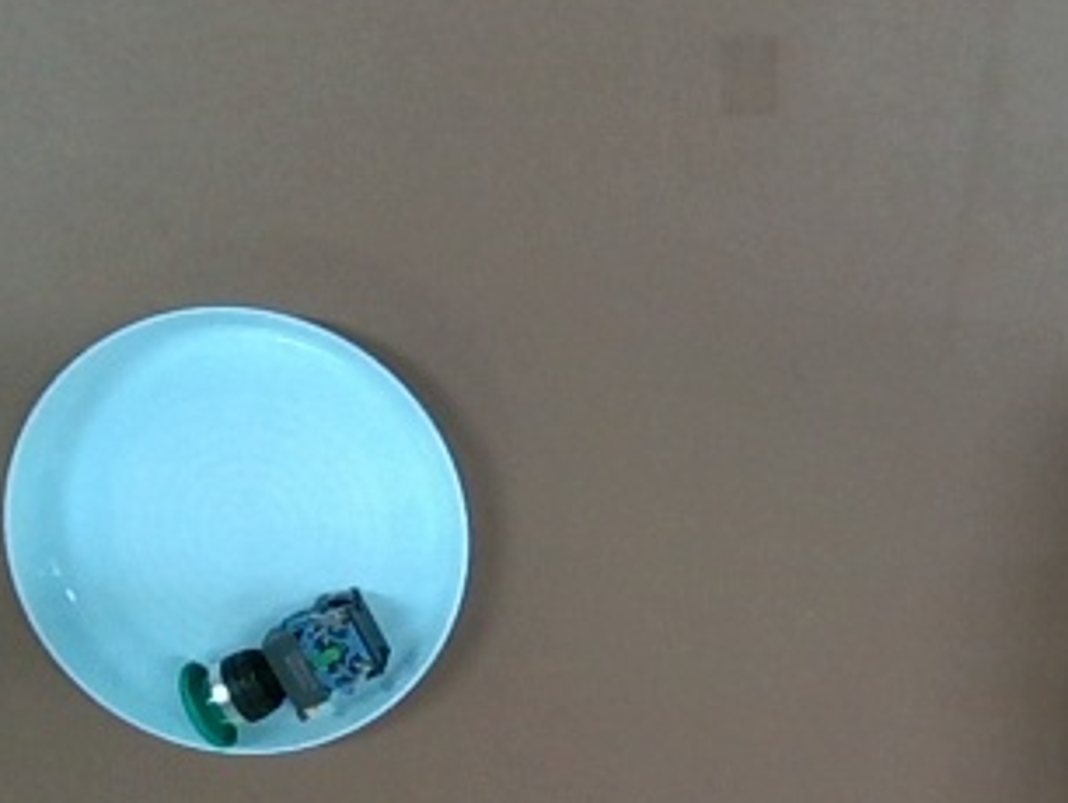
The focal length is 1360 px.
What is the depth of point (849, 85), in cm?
52.5
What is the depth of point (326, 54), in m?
0.515
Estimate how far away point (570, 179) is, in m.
0.529
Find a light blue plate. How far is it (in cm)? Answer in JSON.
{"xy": [172, 459], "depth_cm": 54.7}
